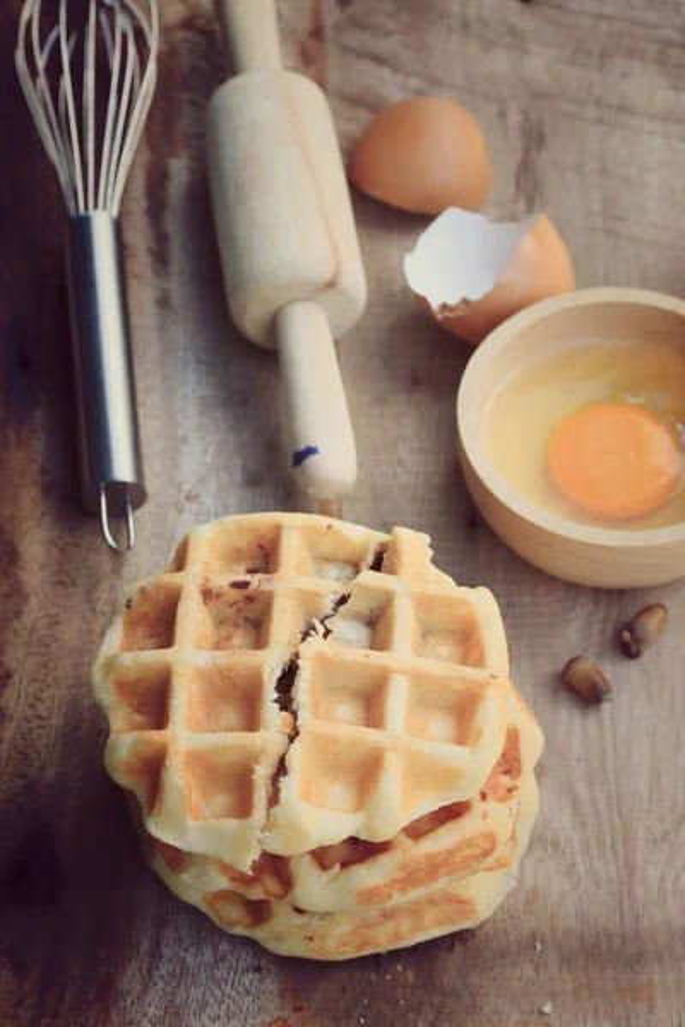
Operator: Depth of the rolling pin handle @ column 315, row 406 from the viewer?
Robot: 21.7 inches
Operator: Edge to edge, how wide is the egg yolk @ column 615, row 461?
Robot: 1.5 inches
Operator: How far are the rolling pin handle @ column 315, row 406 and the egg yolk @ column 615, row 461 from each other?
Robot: 3.3 inches
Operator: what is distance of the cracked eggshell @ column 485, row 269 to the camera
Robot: 22.7 inches
